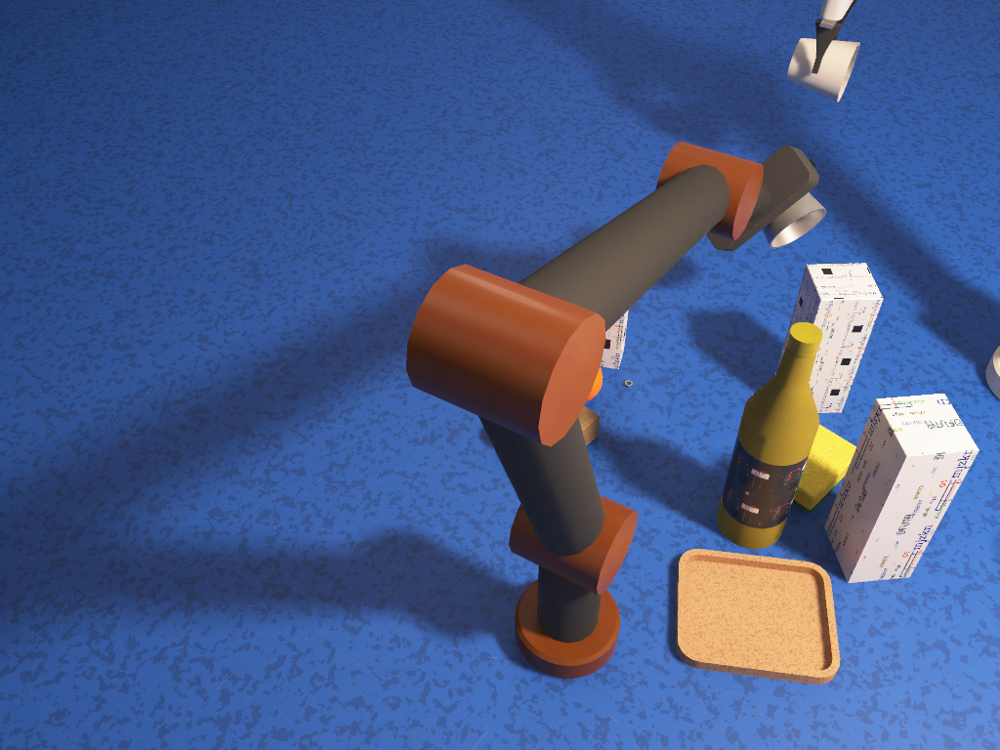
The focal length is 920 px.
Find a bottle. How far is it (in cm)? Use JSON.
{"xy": [771, 447], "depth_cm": 93.4}
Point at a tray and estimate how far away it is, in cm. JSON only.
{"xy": [756, 616], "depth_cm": 99.1}
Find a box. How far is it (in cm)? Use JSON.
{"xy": [842, 324], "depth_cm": 109.3}
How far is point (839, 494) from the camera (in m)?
1.025
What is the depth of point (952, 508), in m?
1.093
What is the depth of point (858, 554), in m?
0.987
